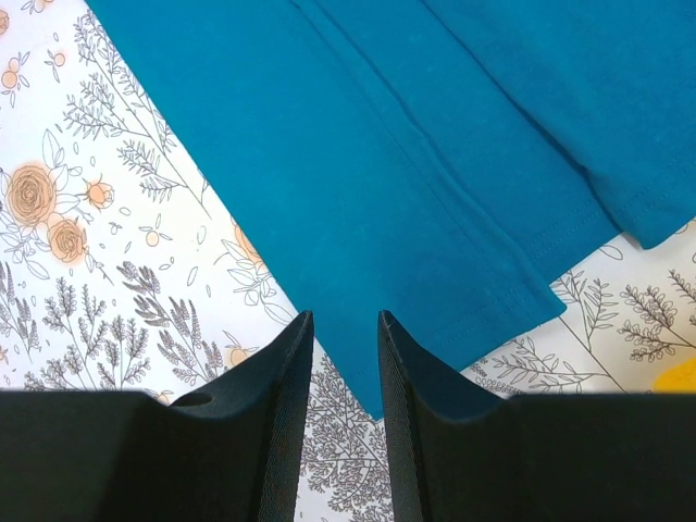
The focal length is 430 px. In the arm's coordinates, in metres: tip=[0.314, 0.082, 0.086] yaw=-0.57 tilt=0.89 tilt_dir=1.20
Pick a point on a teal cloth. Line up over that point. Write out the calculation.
Teal cloth: at (389, 182)
Going straight down, the gripper lands at: (378, 302)
Error right in the picture ~ 0.006 m
Error up in the picture ~ 0.062 m
Picture right, in the arm's axes = (cos(yaw), sin(yaw)) = (cos(-0.57), sin(-0.57)) = (0.842, -0.540)
Picture up, in the arm's axes = (-sin(yaw), cos(yaw)) = (0.540, 0.842)
Move = error right * picture right + error up * picture up = 0.006 * (0.842, -0.540) + 0.062 * (0.540, 0.842) = (0.039, 0.049) m
Goal = tip + move = (0.314, 0.082) + (0.039, 0.049) = (0.353, 0.131) m
Length of the move = sqrt(0.039**2 + 0.049**2) = 0.063 m
Lined up already (within 0.02 m)? 0.063 >= 0.02, so no
